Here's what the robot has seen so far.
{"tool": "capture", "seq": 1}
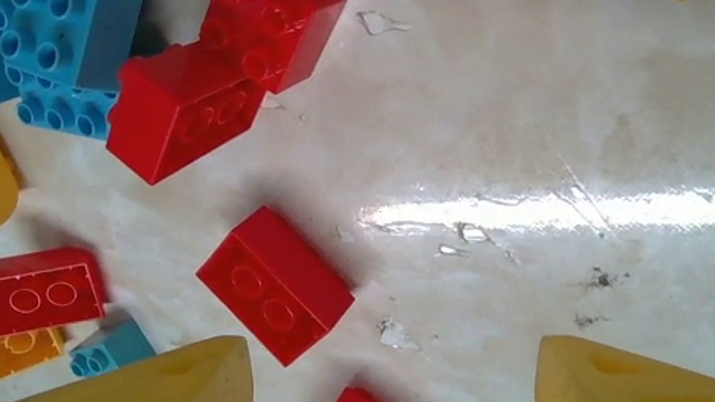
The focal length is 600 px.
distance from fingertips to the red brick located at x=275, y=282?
120 mm.
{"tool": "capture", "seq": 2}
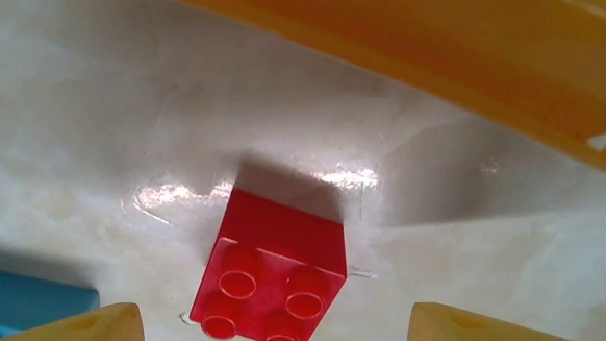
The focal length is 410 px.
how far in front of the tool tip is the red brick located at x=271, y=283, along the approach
7 mm.
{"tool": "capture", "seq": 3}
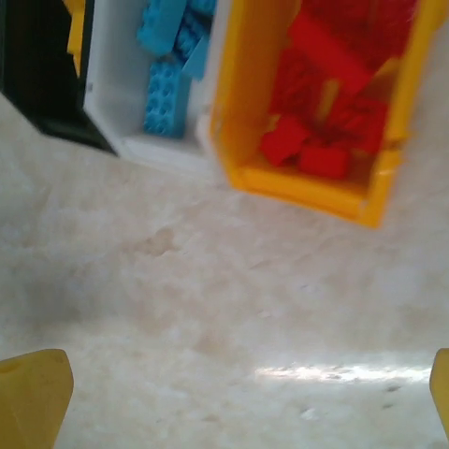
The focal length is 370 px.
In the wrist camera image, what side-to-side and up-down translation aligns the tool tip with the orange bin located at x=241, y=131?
5 mm left and 20 mm up.
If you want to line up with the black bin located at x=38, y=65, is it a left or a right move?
Left.
